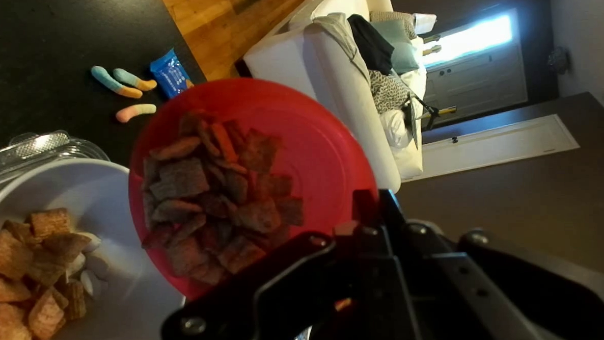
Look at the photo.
[INFO] depth to the red-orange bowl located at column 329, row 164: 0.16 m
[INFO] true distance the red-orange bowl located at column 329, row 164 to the cream ceramic bowl located at column 125, row 296: 0.16 m
[INFO] depth diff the surface at column 590, row 1 - the cream ceramic bowl located at column 125, row 296: 3.79 m
[INFO] greater camera distance (the surface at column 494, row 185, the surface at column 297, row 172): the surface at column 494, row 185
[INFO] which farther the surface at column 302, row 20 or the surface at column 384, row 24: the surface at column 384, row 24
[INFO] sensor-to-surface at column 111, row 259 distance: 0.23 m
[INFO] 3D dist the surface at column 111, row 259 to the surface at column 479, row 27: 5.41 m
[INFO] the surface at column 479, row 27 depth estimate: 4.72 m
